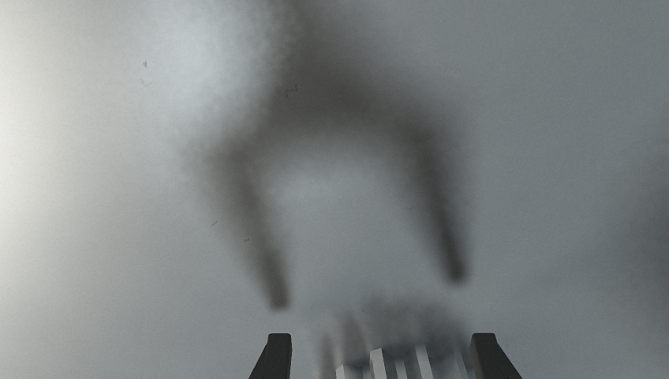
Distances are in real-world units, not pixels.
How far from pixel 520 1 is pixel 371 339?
10.2cm

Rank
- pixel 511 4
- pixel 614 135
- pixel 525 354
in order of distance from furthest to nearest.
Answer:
pixel 525 354 > pixel 614 135 > pixel 511 4

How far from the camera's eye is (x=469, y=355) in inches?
6.91

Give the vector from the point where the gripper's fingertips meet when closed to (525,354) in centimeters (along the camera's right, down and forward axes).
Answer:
(4.8, 1.1, 2.5)

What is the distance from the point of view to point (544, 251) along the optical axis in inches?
5.95

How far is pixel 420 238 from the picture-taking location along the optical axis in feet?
0.474

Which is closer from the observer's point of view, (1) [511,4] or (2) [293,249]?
(1) [511,4]

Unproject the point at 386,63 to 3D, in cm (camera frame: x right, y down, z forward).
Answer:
(1.1, -2.6, 11.5)

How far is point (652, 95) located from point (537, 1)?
3.8 centimetres

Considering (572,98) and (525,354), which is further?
(525,354)

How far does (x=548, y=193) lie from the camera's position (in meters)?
0.139

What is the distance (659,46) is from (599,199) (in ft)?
0.132

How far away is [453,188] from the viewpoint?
0.136 meters

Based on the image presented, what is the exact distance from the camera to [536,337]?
173mm

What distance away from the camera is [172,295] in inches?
5.88

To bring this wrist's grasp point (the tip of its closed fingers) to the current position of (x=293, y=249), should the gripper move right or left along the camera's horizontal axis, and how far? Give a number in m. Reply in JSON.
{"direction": "left", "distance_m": 0.023}

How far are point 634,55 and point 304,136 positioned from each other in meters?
0.072

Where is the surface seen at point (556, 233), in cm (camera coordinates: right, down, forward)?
(5.8, 1.1, 14.7)

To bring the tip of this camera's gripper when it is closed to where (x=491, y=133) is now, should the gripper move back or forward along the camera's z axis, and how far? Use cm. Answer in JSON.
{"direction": "back", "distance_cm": 2.6}

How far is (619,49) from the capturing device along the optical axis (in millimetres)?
118

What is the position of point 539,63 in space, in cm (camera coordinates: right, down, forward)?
(4.3, -2.6, 11.8)

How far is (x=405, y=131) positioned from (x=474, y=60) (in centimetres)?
2.1

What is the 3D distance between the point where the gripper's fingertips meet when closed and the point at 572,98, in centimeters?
7.8

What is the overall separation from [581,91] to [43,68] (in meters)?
0.111

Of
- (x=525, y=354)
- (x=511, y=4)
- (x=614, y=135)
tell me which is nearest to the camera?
(x=511, y=4)

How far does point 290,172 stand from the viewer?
0.424 ft
